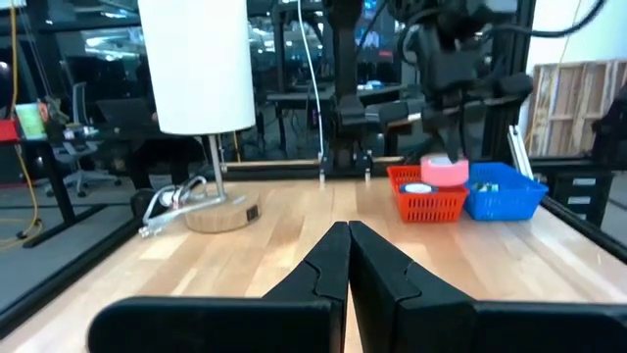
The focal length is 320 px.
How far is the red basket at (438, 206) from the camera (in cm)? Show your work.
True span: about 11.3 cm
Edge pixels: (395, 194), (467, 194)
Span in pixels = 467 - 395 = 72 px
Distance = focal length * true span / span in pixels = 320 * 11.3 / 72 = 50.2 cm
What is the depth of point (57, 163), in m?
2.652
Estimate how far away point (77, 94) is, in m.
3.294
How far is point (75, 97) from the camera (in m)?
3.293
